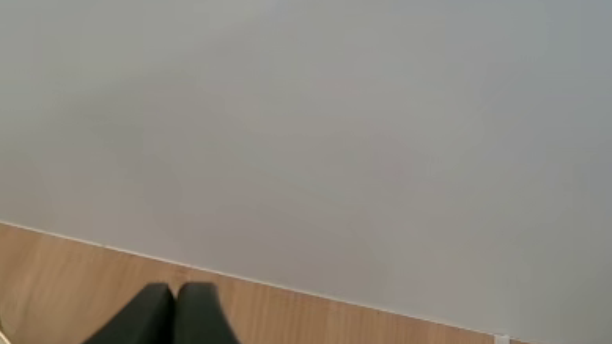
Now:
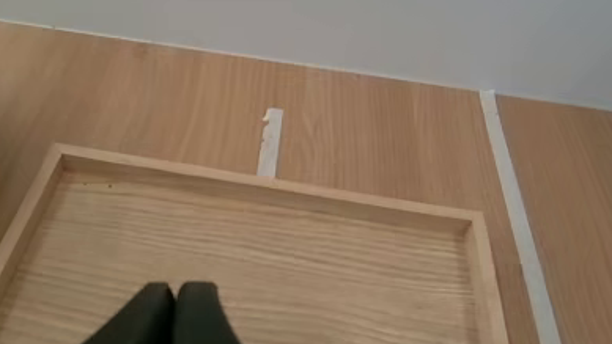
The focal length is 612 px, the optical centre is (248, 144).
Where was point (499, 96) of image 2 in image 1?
[514, 343]
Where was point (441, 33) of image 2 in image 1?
[456, 292]
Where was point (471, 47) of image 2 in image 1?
[485, 305]
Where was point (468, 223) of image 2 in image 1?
out of view
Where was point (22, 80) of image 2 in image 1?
[73, 314]
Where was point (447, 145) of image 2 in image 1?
out of view
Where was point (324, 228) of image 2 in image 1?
out of view
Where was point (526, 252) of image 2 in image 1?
out of view
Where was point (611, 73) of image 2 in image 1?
out of view
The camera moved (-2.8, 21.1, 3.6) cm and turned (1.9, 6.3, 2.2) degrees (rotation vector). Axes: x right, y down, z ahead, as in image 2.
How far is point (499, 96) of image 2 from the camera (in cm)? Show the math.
Match in image 1: (514, 343)
Lens distortion: small
Without the rotation = (514, 343) rotated by (-1.9, -6.3, -2.2) degrees = (447, 348)
Shift in y = 348 - 96 = 252 px
Pixels from centre = 348 - 144 = 204 px
Depth = (focal length * move down - pixels from centre * move ahead) / shift = (612 * 21.1 - 204 * 3.6) / 252 = (12913.2 - 734.4) / 252 = 12178.8 / 252 = 48.3 cm
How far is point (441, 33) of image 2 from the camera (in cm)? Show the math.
Match in image 1: (456, 292)
Lens distortion: small
Without the rotation = (456, 292) rotated by (-1.9, -6.3, -2.2) degrees = (390, 302)
Shift in y = 302 - 33 = 269 px
Pixels from centre = 302 - 144 = 158 px
Depth = (focal length * move down - pixels from centre * move ahead) / shift = (612 * 21.1 - 158 * 3.6) / 269 = (12913.2 - 568.8) / 269 = 12344.4 / 269 = 45.9 cm
